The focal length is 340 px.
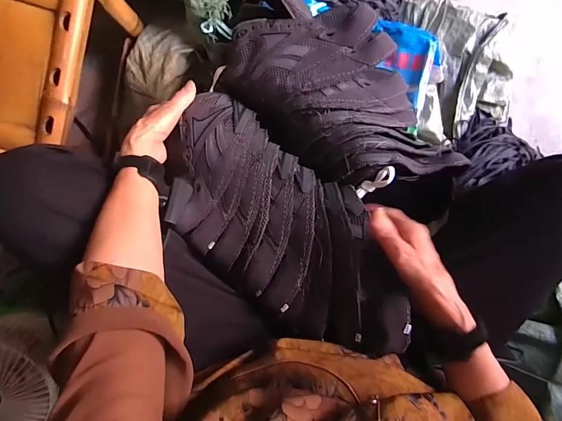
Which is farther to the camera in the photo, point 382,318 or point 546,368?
point 546,368

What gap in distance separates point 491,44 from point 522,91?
0.501 ft

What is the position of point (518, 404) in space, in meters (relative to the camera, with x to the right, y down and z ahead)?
(0.236, 0.193, 0.336)

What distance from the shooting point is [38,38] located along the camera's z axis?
1.763ft

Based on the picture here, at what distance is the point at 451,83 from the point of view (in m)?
0.795

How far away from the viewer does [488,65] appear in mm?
758

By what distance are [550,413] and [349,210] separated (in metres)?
0.578

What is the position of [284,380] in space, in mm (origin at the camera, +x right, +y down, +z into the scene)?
(3, 172, 342)

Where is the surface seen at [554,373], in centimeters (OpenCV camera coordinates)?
(51.0, 30.5, 63.2)

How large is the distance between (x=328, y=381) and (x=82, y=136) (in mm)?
737

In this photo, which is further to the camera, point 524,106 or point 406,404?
point 524,106

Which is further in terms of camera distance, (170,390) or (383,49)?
(383,49)

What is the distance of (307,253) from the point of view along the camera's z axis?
1.372 ft

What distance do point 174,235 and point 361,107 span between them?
316 millimetres

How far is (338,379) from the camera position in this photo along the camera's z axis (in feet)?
1.090

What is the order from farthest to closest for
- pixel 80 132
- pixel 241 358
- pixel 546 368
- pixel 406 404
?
1. pixel 80 132
2. pixel 546 368
3. pixel 241 358
4. pixel 406 404

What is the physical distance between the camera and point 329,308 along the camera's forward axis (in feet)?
1.254

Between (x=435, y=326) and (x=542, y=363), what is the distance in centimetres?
47.3

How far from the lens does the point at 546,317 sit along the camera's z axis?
0.665 metres

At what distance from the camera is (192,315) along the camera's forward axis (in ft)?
1.503

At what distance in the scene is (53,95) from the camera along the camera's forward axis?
0.518 m

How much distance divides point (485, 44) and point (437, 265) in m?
0.650

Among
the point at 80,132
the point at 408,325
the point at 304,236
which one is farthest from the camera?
the point at 80,132
